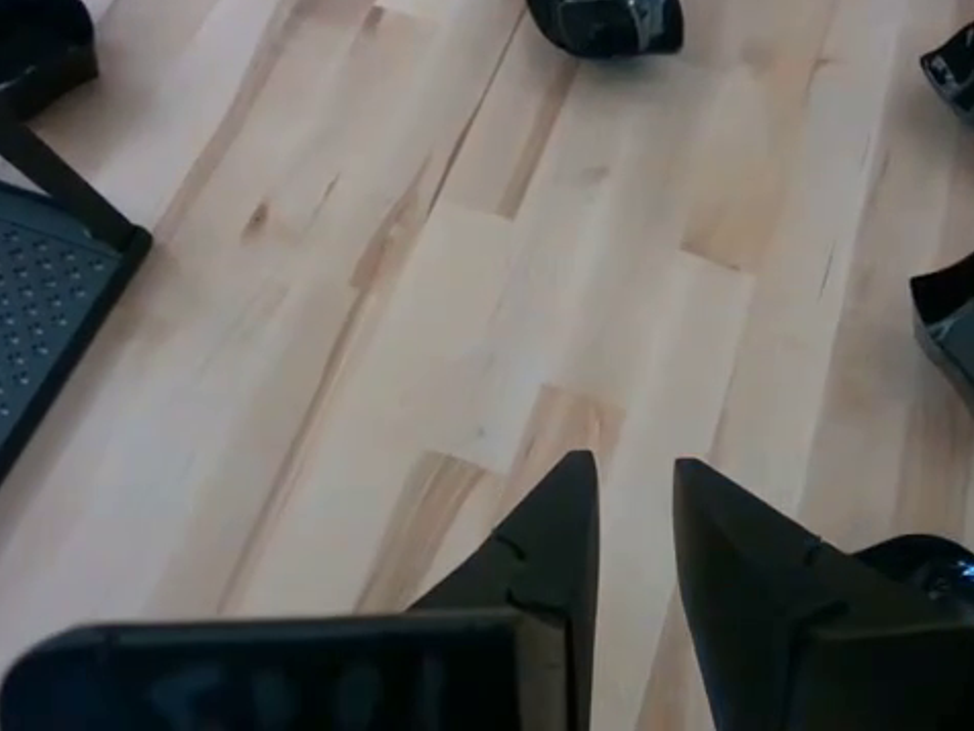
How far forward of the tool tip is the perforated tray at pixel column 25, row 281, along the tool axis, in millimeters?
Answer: Approx. 222 millimeters.
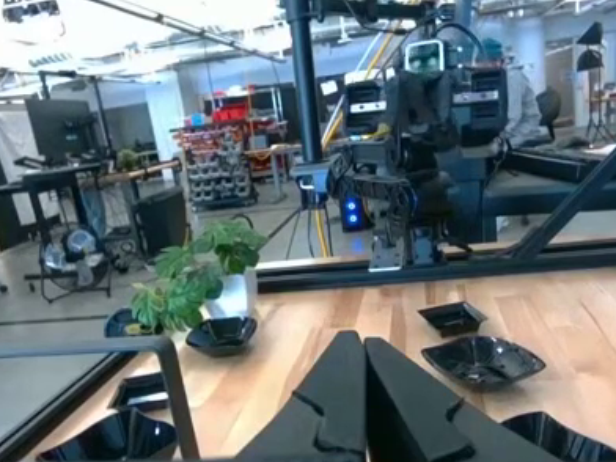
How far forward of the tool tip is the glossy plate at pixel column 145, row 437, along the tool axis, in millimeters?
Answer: Approx. 217 millimeters.
